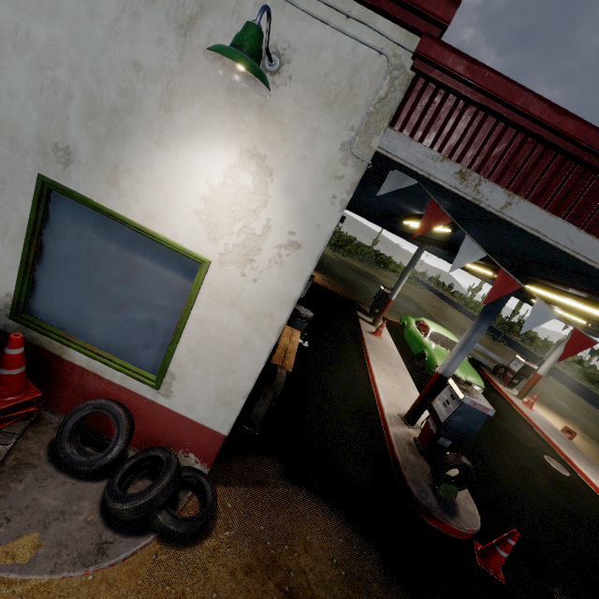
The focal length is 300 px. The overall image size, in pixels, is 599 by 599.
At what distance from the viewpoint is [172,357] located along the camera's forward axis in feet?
10.3

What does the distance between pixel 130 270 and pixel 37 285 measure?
41.9 inches

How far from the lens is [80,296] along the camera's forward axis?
10.2 feet

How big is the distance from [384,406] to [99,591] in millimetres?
5720

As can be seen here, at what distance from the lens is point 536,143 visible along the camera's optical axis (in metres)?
2.33

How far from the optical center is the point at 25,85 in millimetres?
2549

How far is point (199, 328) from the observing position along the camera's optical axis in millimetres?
3016

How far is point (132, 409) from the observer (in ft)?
11.1

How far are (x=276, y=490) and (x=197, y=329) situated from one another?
2.56 meters

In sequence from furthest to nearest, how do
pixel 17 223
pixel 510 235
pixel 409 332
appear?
pixel 409 332 → pixel 510 235 → pixel 17 223

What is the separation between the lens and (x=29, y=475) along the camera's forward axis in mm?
2865

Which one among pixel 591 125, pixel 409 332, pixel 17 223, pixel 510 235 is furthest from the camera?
pixel 409 332

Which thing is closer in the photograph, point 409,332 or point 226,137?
point 226,137

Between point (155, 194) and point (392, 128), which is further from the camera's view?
point (155, 194)

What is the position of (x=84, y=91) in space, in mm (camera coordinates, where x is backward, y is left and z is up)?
(-2518, 1806, 1751)

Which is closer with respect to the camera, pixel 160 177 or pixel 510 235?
pixel 160 177

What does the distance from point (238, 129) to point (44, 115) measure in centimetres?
172

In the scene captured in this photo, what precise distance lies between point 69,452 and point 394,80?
14.7 ft

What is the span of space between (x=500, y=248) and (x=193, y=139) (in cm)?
582

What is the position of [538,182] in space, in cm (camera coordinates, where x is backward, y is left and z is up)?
(-241, -192, 94)

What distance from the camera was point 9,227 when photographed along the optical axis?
115 inches

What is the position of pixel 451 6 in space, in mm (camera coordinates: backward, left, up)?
(-2070, -1051, 2028)

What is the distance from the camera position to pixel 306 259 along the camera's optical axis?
273 centimetres
